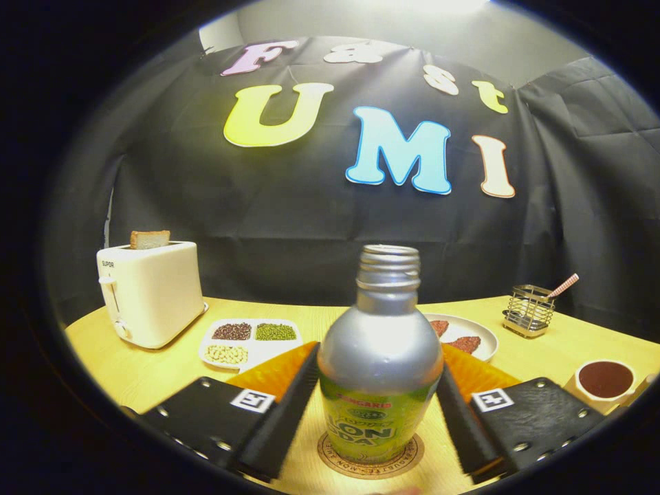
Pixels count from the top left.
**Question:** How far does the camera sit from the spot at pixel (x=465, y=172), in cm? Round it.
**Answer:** 57 centimetres

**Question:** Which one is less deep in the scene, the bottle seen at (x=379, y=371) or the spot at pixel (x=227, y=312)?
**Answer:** the bottle seen at (x=379, y=371)

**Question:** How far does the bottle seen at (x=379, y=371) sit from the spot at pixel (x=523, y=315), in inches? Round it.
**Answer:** 16 inches

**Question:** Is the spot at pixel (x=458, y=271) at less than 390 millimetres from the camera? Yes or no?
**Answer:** no

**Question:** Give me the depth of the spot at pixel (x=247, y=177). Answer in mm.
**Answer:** 507 millimetres

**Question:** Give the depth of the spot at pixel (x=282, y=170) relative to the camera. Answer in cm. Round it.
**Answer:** 51 centimetres

